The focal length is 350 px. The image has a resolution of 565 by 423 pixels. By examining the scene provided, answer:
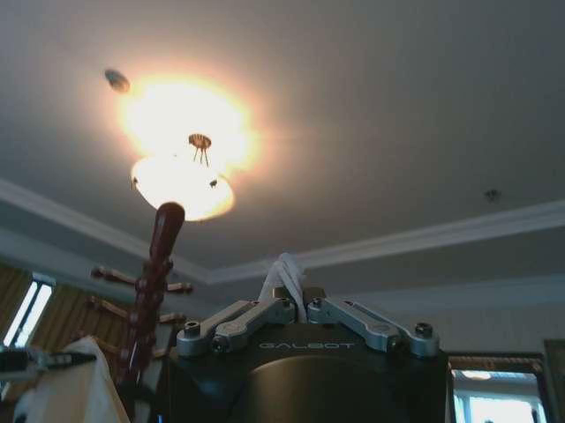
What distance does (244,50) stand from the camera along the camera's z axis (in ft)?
4.833

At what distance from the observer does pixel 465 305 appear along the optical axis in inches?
119.28

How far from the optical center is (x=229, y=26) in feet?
4.593

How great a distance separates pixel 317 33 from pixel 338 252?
6.498 feet

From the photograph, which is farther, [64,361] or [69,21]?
[69,21]

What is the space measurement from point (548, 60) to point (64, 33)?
2025mm

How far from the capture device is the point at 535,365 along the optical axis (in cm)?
256.6

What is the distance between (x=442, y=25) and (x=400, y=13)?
0.557 ft

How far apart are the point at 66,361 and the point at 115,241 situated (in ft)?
9.848

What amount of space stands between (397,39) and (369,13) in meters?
0.162

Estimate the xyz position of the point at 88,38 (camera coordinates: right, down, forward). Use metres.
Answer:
(-0.837, -0.775, 1.505)

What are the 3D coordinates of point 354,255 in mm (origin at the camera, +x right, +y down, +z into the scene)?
(635, 347, 2912)

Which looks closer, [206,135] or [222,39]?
[222,39]

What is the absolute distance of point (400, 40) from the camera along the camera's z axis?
1.361m

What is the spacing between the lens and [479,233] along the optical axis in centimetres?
230.3

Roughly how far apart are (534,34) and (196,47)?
4.350 ft

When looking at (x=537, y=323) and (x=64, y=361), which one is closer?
(x=64, y=361)

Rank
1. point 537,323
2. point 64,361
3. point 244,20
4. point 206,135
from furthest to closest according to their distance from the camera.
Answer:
point 537,323, point 206,135, point 244,20, point 64,361

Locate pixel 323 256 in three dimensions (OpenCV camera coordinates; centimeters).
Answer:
(39.9, 37.7, 310.0)

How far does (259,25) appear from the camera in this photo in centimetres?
137.5

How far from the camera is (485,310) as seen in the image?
9.592 feet

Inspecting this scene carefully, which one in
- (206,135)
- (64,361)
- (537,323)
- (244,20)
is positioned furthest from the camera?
(537,323)

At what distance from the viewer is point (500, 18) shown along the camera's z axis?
4.067 feet
